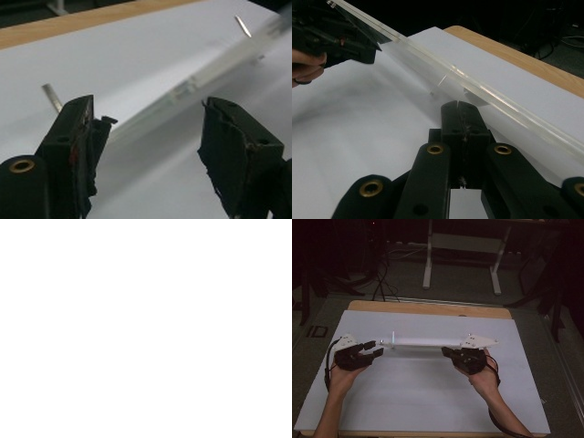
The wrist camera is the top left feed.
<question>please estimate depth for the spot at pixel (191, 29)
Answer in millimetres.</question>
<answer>469 mm</answer>
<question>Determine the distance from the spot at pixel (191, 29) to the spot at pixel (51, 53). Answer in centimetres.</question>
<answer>23.8 cm</answer>
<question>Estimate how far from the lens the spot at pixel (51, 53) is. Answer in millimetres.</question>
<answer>346 mm</answer>
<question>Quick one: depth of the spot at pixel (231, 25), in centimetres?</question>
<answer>51.7 cm</answer>
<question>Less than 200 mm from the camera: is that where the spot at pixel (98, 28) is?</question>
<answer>nope</answer>
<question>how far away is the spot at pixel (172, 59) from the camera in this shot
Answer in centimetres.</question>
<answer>38.6 cm</answer>
